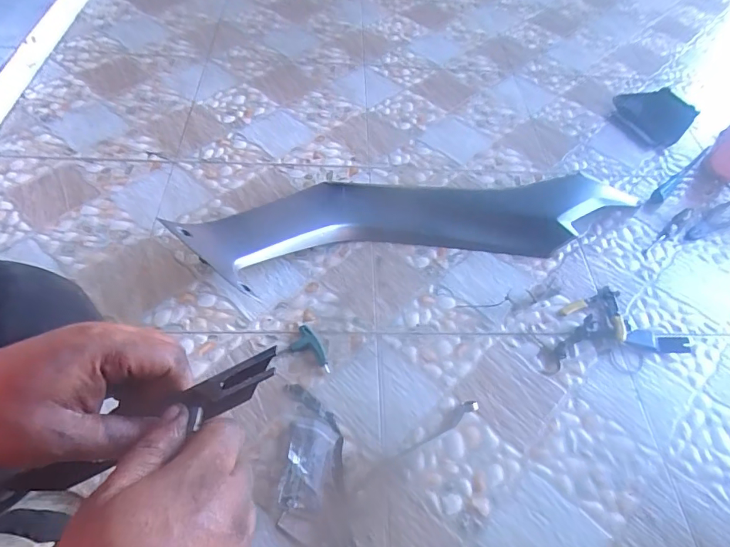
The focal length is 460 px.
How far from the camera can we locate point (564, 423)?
67.5 centimetres

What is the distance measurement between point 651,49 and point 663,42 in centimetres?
8.1

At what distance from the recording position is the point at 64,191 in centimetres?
87.4

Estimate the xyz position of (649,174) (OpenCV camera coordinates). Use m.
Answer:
(0.632, -0.219, 1.013)

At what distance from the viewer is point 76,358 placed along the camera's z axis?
24.2 centimetres

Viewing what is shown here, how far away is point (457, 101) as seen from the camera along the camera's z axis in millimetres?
1144

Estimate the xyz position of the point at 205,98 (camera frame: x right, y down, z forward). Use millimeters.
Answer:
(-355, -389, 1033)

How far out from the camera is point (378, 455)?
633 millimetres

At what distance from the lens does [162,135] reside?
3.191 feet

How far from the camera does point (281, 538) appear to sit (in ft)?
1.872

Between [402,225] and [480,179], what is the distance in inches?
9.59

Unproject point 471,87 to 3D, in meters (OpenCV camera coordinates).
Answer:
(0.275, -0.478, 1.185)

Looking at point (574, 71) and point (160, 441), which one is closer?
point (160, 441)

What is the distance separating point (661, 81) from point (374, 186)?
36.87 inches

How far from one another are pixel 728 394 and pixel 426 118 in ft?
2.585

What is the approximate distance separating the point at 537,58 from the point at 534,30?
0.178 meters

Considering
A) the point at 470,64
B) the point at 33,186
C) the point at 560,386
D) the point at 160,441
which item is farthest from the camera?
the point at 470,64

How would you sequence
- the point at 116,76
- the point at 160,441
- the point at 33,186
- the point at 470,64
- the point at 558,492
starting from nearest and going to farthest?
the point at 160,441, the point at 558,492, the point at 33,186, the point at 116,76, the point at 470,64

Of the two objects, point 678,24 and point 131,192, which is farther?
point 678,24

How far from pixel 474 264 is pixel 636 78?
0.844 metres

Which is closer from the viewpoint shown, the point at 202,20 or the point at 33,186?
the point at 33,186

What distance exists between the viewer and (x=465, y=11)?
1393mm

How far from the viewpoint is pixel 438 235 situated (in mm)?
851
